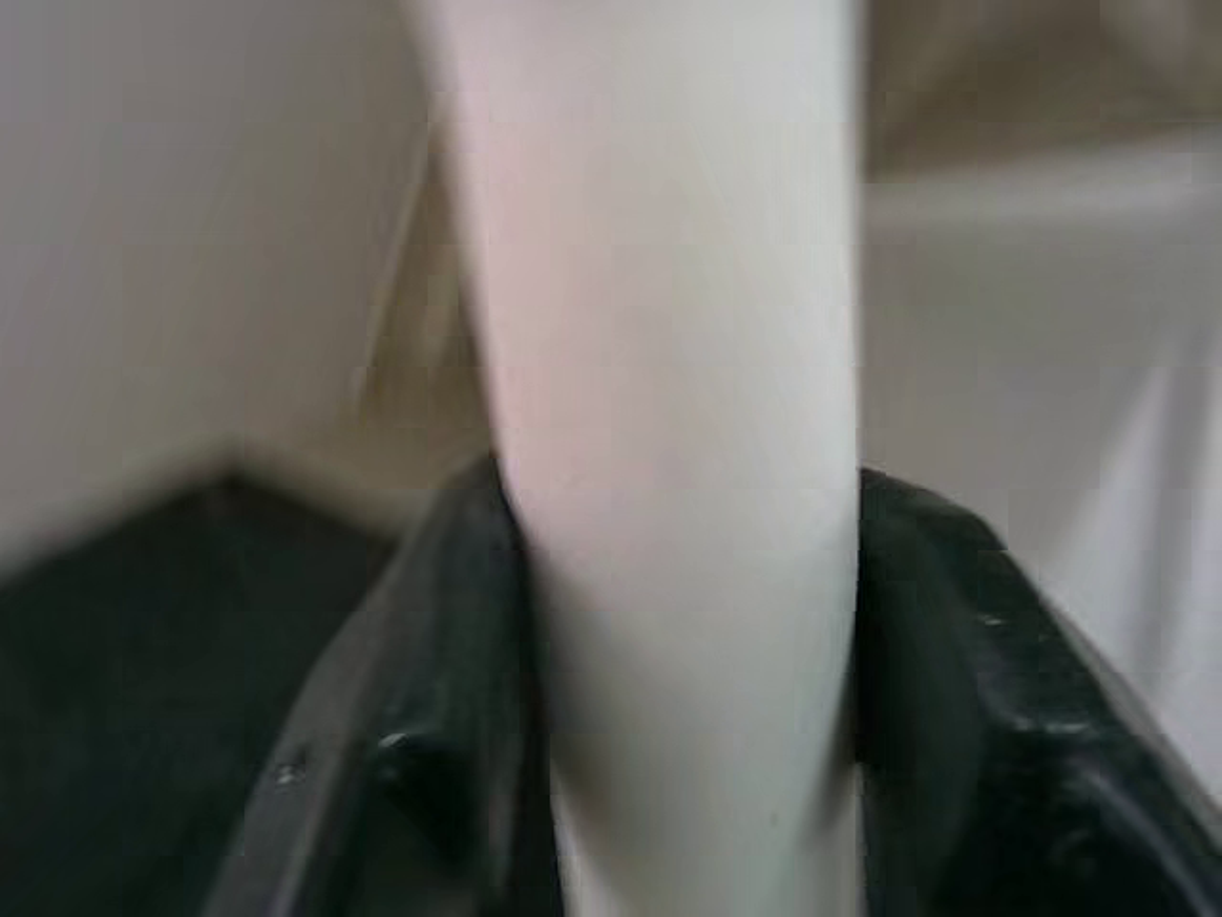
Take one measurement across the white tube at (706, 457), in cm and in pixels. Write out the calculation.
Real size ≈ 3.3 cm
Edge pixels: (503, 459), (854, 457)
Apparent size = √((854 − 503)² + (459 − 457)²) = 351 px
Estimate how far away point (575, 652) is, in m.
0.074
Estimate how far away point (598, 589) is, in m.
0.070
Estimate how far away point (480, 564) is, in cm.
6.8
